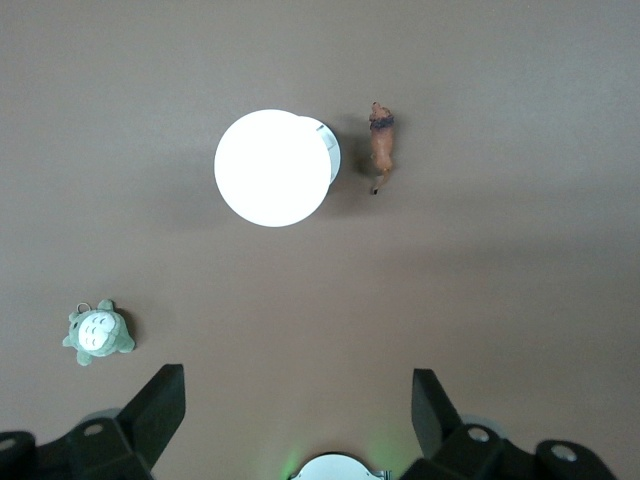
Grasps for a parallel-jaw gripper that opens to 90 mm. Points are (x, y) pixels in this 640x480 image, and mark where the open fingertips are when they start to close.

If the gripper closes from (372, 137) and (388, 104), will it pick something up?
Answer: No

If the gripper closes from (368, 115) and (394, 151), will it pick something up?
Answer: No

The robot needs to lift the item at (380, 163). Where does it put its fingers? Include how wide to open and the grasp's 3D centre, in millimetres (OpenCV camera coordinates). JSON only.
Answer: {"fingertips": [[363, 144], [398, 140]], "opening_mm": 50, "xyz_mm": [83, -145, 552]}

